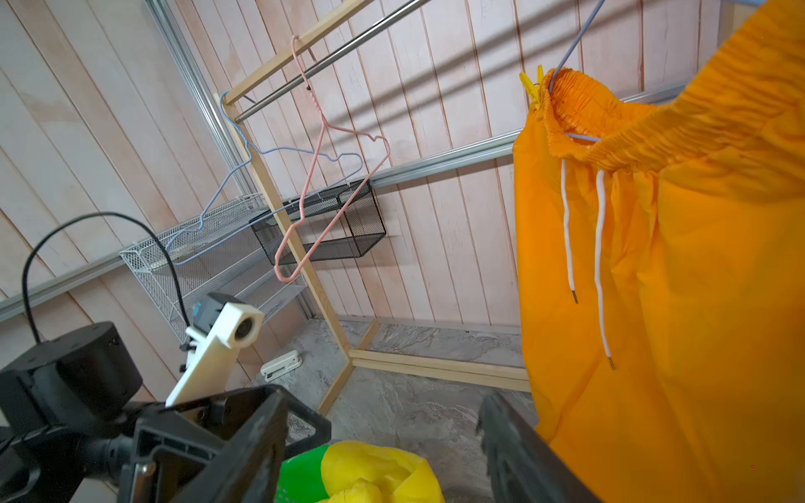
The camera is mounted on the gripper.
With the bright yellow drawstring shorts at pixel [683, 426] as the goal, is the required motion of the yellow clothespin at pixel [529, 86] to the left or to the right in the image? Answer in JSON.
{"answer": "right"}
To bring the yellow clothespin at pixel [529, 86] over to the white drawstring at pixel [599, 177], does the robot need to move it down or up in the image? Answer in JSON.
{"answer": "down"}
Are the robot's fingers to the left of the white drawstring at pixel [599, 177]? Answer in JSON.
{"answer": true}
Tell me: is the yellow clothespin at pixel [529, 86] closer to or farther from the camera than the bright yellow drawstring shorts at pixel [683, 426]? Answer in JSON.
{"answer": "farther"}
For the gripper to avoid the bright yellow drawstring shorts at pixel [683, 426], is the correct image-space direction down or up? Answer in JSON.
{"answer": "up"}
